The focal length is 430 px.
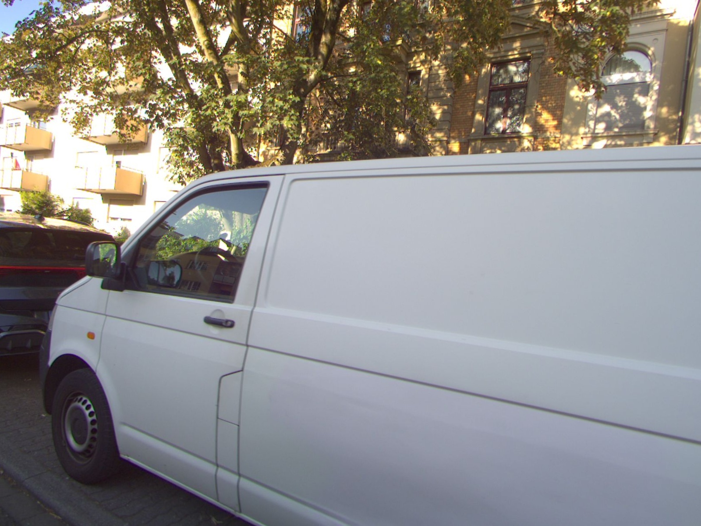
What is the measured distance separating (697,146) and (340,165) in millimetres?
1351

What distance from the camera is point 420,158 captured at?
1622 millimetres

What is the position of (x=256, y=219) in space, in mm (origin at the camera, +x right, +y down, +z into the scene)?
(-436, -194, 2003)

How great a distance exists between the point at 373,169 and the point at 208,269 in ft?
4.23

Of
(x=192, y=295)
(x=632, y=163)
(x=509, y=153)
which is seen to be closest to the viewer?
(x=632, y=163)

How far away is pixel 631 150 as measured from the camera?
1.29 metres

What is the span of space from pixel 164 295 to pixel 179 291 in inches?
7.9

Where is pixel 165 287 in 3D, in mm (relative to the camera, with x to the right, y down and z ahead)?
(-1083, 140, 2522)

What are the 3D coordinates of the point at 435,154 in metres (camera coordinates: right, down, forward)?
(0.31, -0.38, 1.61)

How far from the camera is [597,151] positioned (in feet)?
4.70

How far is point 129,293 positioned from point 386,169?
5.35 feet

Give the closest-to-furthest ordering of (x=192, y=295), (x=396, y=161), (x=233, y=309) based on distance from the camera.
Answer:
(x=396, y=161)
(x=192, y=295)
(x=233, y=309)

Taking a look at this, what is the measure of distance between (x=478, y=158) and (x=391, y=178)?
36cm

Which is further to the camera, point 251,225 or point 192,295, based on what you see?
point 192,295

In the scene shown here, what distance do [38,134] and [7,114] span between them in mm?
7703

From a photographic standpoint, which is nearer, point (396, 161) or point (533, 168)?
point (533, 168)

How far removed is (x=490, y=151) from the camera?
1471 millimetres

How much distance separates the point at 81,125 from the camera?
37.3 ft

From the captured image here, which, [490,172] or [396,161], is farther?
[396,161]

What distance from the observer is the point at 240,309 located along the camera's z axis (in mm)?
2747

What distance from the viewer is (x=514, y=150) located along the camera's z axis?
1.43 meters

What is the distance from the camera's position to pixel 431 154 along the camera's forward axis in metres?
1.57

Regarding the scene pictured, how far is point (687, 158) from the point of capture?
4.07 ft
